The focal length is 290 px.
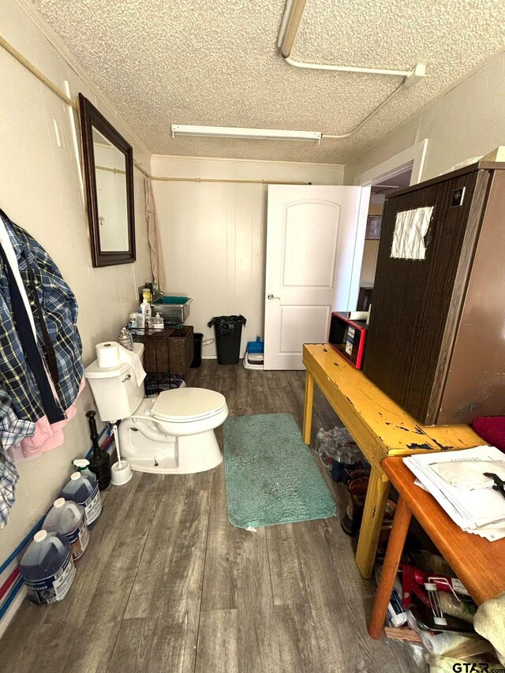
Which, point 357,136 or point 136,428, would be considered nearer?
point 136,428

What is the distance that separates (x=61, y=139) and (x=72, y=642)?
7.05ft

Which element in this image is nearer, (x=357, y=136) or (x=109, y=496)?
(x=109, y=496)

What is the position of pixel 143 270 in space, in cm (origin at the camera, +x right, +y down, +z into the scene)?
(-109, -66, 284)

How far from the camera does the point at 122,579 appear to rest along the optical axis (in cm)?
122

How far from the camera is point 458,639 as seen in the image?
0.92m

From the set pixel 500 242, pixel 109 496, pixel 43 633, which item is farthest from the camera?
pixel 109 496

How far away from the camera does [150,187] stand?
302cm

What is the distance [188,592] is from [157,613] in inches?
5.0

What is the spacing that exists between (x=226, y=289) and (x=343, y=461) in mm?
2371

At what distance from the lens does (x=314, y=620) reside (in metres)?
1.10

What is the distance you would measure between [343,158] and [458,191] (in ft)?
8.38

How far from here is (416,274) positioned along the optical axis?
3.64 ft

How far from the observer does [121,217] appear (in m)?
2.16

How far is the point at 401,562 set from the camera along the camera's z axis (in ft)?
3.88

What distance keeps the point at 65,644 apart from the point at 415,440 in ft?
4.71

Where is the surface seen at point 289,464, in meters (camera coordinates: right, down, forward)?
(0.25, 0.85, 1.89)

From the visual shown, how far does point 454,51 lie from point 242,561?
2.58 meters

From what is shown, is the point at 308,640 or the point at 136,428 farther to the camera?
the point at 136,428

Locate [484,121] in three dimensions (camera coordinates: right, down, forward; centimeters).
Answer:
(117, -109, 144)

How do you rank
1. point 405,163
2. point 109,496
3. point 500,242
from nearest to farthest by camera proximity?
point 500,242 → point 109,496 → point 405,163

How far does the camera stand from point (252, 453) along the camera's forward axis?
200cm

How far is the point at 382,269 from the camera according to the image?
4.42 feet
